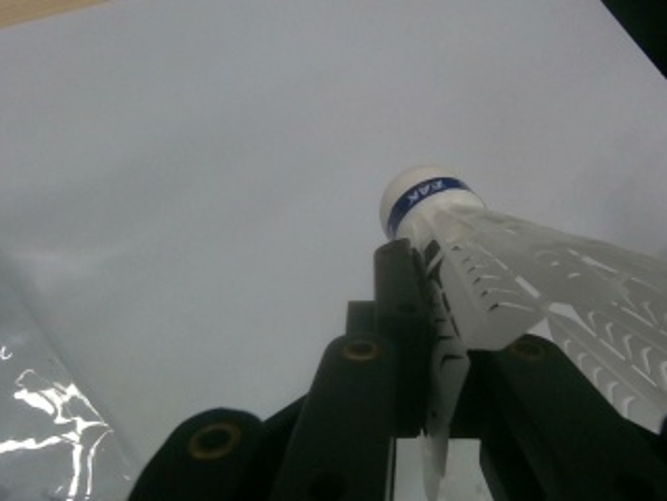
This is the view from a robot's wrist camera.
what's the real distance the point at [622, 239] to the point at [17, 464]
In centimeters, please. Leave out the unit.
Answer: 42.9
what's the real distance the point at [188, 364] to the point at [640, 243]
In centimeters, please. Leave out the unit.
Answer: 36.6
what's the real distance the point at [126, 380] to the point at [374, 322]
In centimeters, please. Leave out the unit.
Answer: 20.2
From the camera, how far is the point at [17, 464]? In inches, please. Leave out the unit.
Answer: 8.8
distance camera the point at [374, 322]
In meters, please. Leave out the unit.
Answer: 0.087
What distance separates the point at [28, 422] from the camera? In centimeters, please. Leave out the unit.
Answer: 22.9
